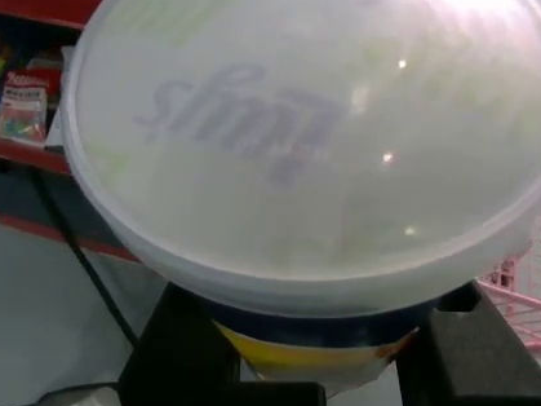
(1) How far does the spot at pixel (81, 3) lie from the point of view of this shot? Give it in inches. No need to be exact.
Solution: About 17 inches
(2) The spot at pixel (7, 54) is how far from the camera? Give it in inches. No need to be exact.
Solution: About 36 inches
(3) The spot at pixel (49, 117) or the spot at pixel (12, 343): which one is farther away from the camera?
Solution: The spot at pixel (12, 343)
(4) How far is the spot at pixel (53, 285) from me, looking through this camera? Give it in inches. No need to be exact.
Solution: About 48 inches
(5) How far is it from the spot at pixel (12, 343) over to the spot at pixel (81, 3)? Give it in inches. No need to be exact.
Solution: About 43 inches
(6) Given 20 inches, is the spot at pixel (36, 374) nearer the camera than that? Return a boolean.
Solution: False
